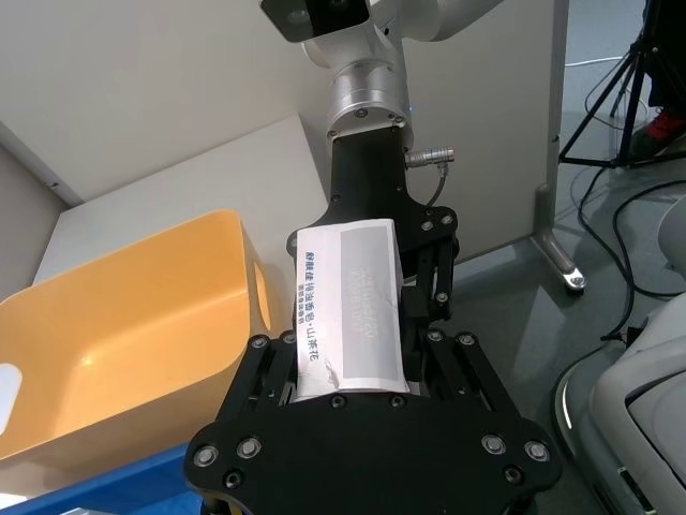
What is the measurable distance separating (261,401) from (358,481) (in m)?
0.04

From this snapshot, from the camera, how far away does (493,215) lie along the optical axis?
1.19 m

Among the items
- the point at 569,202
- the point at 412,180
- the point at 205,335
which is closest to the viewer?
the point at 205,335

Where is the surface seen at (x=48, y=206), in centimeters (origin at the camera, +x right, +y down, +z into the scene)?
(-58.2, -10.1, 82.8)

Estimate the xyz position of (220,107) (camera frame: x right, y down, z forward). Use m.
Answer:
(-0.229, -0.282, 0.792)

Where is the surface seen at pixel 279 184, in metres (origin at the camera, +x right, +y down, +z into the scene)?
(-0.102, -0.120, 0.687)

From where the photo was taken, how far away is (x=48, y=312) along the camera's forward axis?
0.47 metres

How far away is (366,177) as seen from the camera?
23.5cm

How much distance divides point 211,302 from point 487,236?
3.087 ft

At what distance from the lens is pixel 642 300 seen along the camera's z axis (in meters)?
1.15

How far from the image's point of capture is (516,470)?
0.313 ft

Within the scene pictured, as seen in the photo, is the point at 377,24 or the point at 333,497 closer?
the point at 333,497

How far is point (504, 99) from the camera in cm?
92.5

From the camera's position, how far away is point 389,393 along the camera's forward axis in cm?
11.8

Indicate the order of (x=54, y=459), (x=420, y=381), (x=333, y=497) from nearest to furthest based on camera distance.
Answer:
(x=333, y=497) → (x=420, y=381) → (x=54, y=459)

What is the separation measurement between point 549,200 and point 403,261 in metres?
1.15

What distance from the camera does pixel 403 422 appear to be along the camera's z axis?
0.11 m

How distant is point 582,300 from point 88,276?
48.37 inches

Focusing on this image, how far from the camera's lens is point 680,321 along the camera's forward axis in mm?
628

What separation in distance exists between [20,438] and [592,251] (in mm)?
1434

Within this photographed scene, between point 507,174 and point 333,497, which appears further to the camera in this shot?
point 507,174

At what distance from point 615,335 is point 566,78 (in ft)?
4.42

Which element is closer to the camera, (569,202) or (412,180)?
(412,180)
